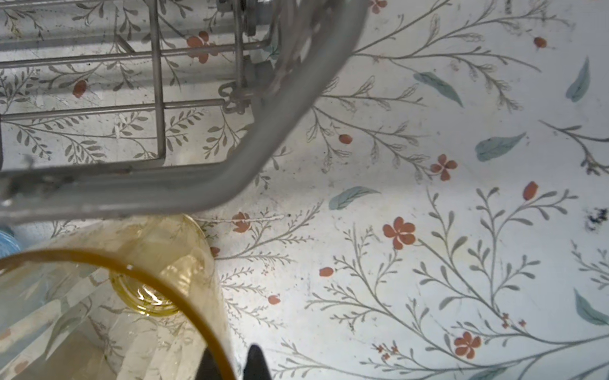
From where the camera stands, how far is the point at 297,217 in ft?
0.717

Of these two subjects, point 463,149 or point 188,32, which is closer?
point 188,32

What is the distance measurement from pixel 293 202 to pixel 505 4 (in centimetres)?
17.1

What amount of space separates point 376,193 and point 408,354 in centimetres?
9.6

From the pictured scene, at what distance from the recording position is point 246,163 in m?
0.064

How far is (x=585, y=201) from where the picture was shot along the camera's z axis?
0.249 meters

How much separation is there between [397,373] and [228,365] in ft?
0.613

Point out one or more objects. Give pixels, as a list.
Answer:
- amber cup (59, 374)

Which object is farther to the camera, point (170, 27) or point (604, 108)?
point (604, 108)

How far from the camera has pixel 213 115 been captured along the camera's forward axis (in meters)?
0.204

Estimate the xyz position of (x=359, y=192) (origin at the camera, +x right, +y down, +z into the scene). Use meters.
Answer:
(0.032, 0.001, 0.224)

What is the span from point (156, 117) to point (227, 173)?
159 mm

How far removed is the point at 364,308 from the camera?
0.230 meters

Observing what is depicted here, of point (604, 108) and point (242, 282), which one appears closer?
point (242, 282)

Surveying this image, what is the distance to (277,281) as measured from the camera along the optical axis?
0.219 meters

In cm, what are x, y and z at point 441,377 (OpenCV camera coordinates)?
(8.1, 10.8, 24.2)

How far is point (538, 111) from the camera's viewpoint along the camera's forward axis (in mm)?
240

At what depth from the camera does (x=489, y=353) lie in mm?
246
